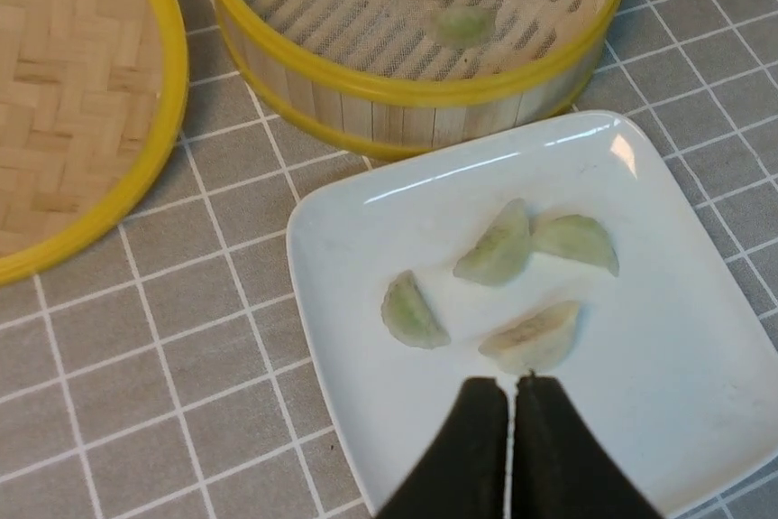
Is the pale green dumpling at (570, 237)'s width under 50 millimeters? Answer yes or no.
Yes.

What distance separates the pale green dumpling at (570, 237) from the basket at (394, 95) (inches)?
5.0 inches.

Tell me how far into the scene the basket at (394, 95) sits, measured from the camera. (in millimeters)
441 millimeters.

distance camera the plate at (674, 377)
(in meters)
0.454 meters.

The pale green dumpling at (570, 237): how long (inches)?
1.8 inches.

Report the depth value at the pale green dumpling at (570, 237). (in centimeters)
46.5 centimeters.

